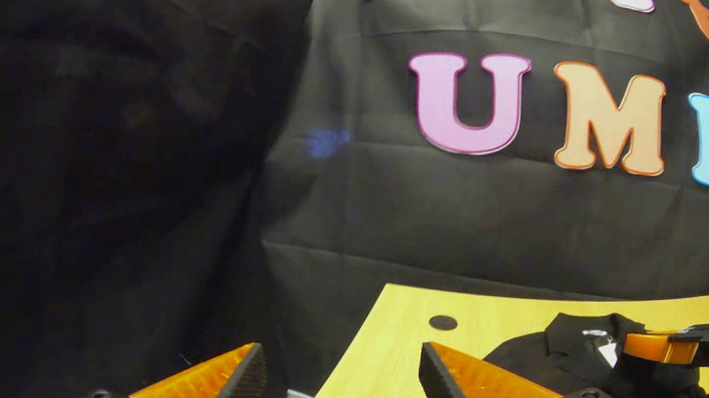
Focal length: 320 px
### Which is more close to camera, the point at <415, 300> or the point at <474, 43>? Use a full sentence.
Between the point at <474, 43> and the point at <415, 300>, the nearer to the camera turns out to be the point at <415, 300>.

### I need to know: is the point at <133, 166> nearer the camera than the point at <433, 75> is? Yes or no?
Yes

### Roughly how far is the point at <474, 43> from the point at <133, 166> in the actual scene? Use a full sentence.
The point at <474, 43> and the point at <133, 166> are 0.786 meters apart.

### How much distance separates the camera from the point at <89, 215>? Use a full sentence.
The scene depth at the point at <89, 215> is 0.292 meters.

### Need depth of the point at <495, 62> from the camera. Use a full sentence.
The point at <495, 62> has a depth from the camera of 0.632 meters.

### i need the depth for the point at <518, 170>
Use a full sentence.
Measured from the camera, the point at <518, 170> is 0.654 meters away.

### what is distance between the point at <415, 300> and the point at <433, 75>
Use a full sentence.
The point at <433, 75> lies at a distance from the point at <415, 300> of about 0.598 meters.

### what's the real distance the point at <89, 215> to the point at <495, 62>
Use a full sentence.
As the crow flies, the point at <89, 215> to the point at <495, 62> is 0.865 meters.

